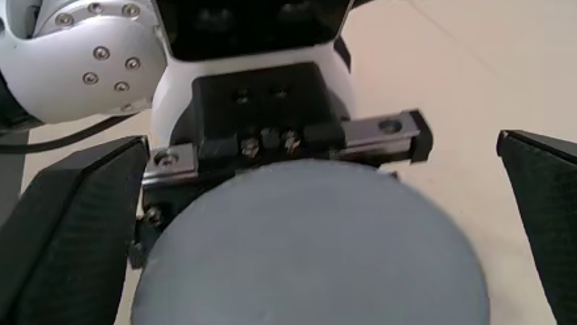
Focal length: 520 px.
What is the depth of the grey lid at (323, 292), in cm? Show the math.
Physical size ≈ 5.2 cm
Edge pixels: (136, 292), (486, 292)
Size in pixels = 486 − 136 = 350 px
Distance = focal length × physical size / size in pixels = 520 × 5.2 / 350 = 7.7 cm
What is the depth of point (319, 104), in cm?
13.3
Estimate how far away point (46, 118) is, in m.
0.210
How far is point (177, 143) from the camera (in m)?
0.152
